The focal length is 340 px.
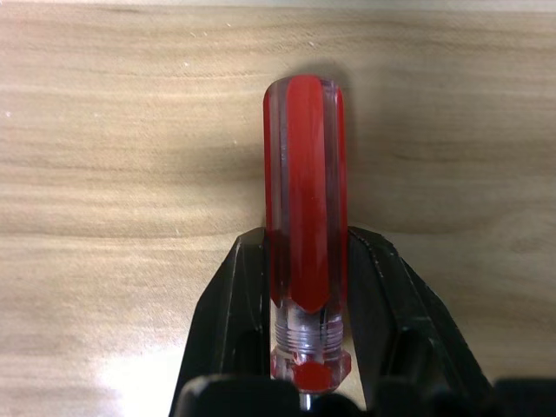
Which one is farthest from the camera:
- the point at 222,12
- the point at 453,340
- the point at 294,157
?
the point at 222,12

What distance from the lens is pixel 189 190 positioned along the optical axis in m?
0.112

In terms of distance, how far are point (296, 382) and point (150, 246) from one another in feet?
0.204

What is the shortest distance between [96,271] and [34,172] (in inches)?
1.56

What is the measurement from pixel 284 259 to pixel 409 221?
44 millimetres

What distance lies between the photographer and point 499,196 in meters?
0.110

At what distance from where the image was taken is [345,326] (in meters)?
0.103

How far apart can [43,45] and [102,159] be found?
0.144 ft

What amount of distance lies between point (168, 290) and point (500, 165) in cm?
11.7

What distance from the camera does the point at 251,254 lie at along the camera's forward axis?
79 mm

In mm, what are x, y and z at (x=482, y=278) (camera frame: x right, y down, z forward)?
(67, 22, 109)

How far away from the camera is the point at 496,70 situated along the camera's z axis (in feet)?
0.359

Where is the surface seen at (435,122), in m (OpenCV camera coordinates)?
(0.052, -0.029, 0.110)

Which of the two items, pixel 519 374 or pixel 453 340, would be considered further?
pixel 519 374

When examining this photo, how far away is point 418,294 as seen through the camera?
0.069m

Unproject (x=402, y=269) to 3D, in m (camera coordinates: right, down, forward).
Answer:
(0.028, 0.013, 0.075)

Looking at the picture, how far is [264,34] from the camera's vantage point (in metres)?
0.111

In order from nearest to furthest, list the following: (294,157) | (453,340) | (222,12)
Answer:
(453,340), (294,157), (222,12)

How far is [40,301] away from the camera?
0.371 feet

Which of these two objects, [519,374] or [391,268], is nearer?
[391,268]

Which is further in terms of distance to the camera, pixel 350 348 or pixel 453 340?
pixel 350 348

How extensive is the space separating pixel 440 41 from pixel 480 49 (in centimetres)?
1.4

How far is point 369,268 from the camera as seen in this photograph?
7.8 centimetres
